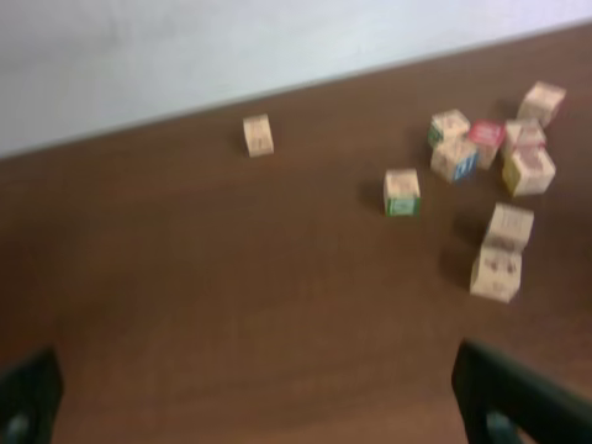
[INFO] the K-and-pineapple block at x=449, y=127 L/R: right
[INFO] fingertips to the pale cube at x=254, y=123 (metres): 0.421
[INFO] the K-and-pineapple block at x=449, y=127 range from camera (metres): 0.425
